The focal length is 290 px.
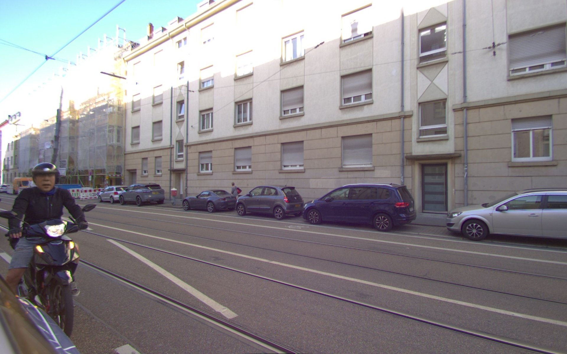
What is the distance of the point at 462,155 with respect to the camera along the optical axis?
40.1 ft

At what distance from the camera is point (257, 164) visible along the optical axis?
19.4 m

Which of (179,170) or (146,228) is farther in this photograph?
(179,170)

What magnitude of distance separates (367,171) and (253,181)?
307 inches

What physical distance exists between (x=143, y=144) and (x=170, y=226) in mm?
21188

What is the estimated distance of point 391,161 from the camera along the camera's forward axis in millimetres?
14029

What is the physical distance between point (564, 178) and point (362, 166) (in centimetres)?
754

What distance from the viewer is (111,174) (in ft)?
109

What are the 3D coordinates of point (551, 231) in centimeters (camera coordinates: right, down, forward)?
(708, 140, 765)

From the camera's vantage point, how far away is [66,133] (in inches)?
1476

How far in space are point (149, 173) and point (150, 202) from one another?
7573 millimetres

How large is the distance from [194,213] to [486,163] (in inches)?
574

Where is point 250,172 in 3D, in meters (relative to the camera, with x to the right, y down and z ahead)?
(-1.93, -0.23, 19.67)

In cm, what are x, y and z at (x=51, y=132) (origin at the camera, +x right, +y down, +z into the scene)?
(-3182, -584, 4113)

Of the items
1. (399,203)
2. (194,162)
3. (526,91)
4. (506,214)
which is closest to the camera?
(506,214)

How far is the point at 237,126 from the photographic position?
20618 millimetres

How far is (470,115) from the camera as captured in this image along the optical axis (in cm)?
1206

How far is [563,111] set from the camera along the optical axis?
10.4 m

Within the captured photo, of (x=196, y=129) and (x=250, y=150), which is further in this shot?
(x=196, y=129)

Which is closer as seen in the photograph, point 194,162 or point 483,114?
point 483,114

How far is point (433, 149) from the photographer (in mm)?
12944

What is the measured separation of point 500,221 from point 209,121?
19457mm

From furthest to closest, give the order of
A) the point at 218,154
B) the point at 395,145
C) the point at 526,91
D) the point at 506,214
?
the point at 218,154
the point at 395,145
the point at 526,91
the point at 506,214
